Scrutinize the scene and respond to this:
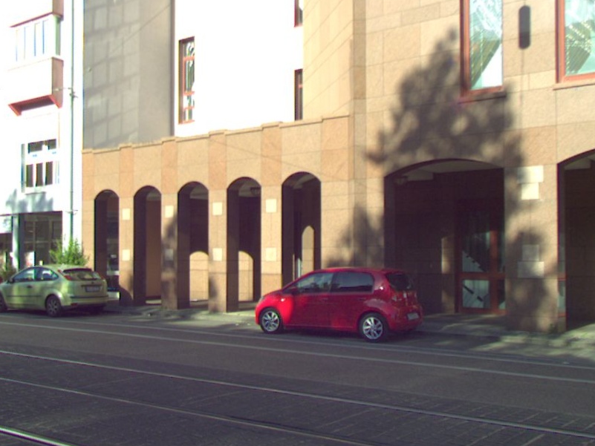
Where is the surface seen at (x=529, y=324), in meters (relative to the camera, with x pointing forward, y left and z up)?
(15.69, -4.56, -1.99)

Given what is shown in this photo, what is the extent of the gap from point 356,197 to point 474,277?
4224 mm

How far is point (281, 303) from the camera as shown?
52.6ft

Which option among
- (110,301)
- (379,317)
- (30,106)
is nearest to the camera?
(379,317)

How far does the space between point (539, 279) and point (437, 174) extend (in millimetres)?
5160

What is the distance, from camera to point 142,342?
461 inches

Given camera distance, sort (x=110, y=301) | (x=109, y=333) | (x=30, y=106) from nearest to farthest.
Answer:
(x=109, y=333)
(x=110, y=301)
(x=30, y=106)

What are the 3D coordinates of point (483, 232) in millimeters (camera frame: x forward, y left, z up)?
(19850, -4663, -250)

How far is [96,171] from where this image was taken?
2291cm

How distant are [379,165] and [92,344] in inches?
360

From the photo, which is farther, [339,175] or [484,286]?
[484,286]

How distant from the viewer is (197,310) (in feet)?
64.7

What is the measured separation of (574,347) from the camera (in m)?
13.4

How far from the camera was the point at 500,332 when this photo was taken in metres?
15.4

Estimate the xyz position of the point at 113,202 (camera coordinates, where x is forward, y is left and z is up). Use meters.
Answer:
(24.53, 6.24, 0.70)

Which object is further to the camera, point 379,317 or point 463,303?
point 463,303

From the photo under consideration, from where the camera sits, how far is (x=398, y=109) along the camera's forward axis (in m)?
17.4

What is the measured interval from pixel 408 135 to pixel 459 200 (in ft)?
11.4

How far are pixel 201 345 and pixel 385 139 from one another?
25.9 ft

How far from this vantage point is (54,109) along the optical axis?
950 inches

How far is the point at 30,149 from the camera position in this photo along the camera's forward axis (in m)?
25.2

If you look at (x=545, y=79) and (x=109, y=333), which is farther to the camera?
(x=545, y=79)

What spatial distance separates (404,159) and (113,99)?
11542mm
